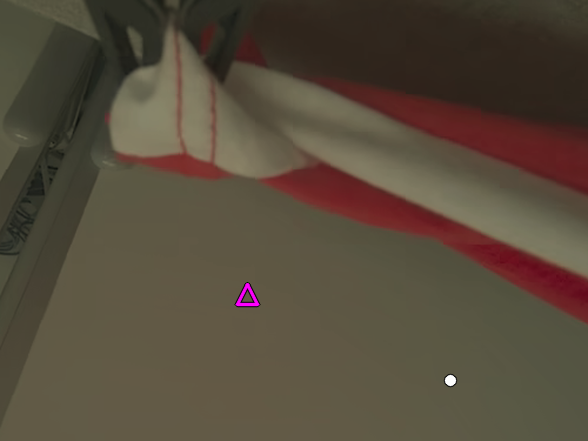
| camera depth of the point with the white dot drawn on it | 52.9 cm |
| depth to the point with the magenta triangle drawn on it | 46.6 cm |
